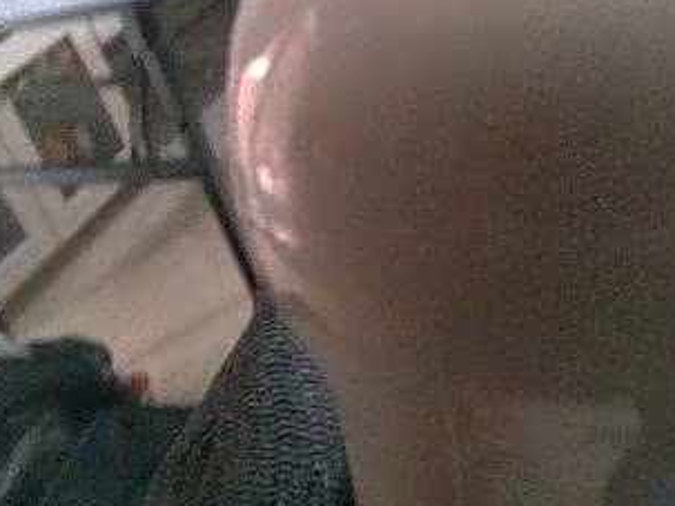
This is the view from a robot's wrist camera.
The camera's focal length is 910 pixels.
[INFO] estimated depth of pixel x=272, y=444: 63 mm.
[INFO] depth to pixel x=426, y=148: 59 mm.
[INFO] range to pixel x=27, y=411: 1052 mm.
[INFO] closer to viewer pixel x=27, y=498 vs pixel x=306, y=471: Pixel x=306, y=471.
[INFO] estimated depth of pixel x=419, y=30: 56 mm.
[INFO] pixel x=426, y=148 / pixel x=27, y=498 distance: 1007 mm.
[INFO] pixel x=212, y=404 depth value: 75 mm.
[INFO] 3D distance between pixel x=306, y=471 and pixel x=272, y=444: 3 mm.
